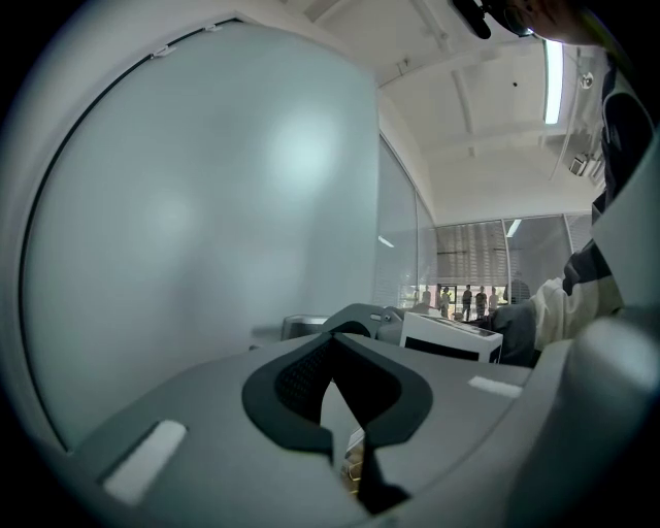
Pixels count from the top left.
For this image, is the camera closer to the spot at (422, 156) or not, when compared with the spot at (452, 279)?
yes
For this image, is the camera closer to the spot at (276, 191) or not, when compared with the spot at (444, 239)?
yes
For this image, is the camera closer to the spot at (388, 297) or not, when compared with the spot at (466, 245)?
yes
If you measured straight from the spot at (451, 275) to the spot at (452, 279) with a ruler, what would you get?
Roughly 0.4 feet.
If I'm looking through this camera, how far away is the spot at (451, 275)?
Maybe 11.3 feet.
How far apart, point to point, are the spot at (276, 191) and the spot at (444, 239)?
I get 13.0 feet.
